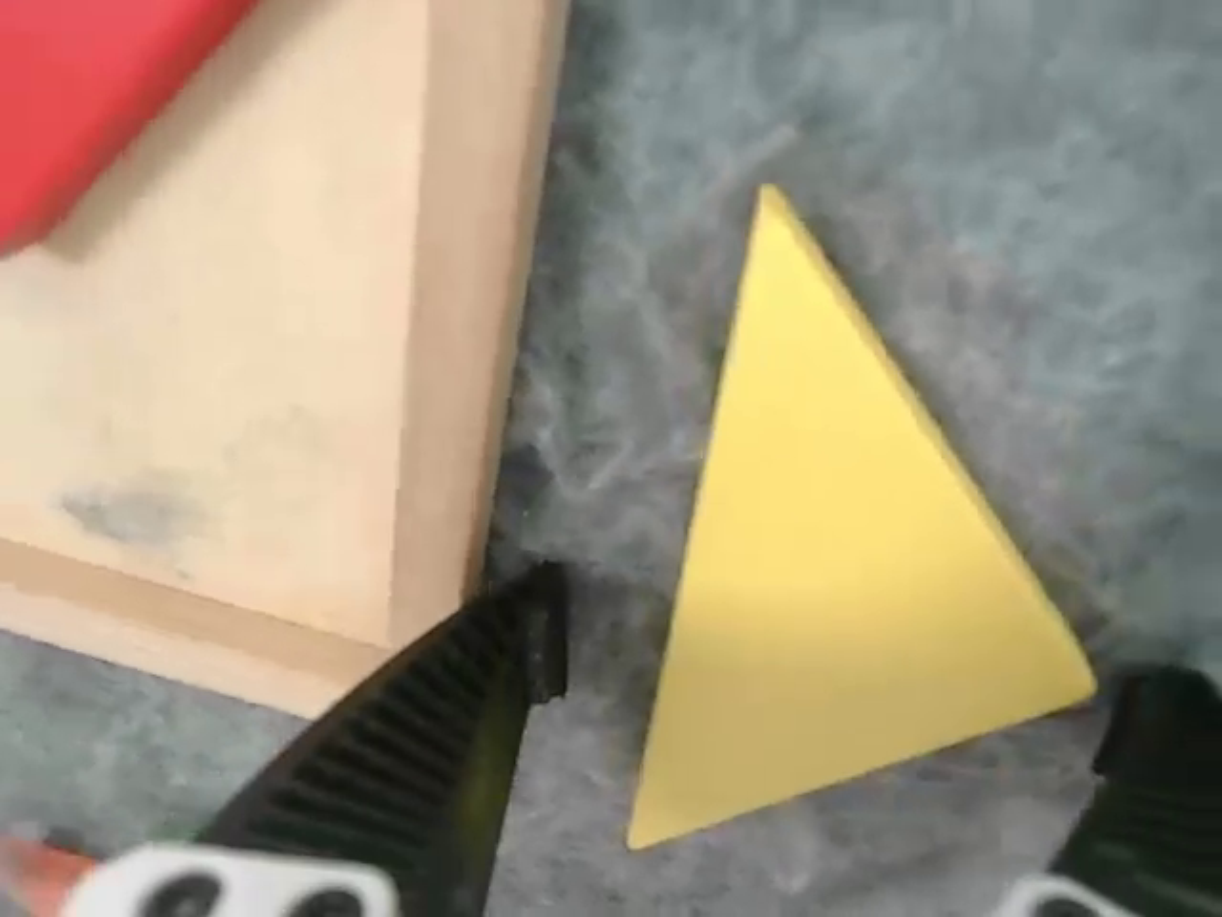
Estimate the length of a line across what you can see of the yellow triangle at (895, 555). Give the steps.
Real size ≈ 4.3 cm
Edge pixels: (693, 514), (1041, 585)
Size in the image = √((1041 − 693)² + (585 − 514)²) = 355 px
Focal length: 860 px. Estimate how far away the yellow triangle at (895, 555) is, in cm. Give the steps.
Depth = focal length × real size ÷ size in the image = 860 × 4.3 ÷ 355 = 10.4 cm
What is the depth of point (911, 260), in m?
0.092
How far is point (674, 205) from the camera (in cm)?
9.2
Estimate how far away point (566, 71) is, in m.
0.087
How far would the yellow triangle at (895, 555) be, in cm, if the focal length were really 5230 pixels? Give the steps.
Depth = focal length × real size ÷ size in the image = 5230 × 4.3 ÷ 355 = 63.3 cm
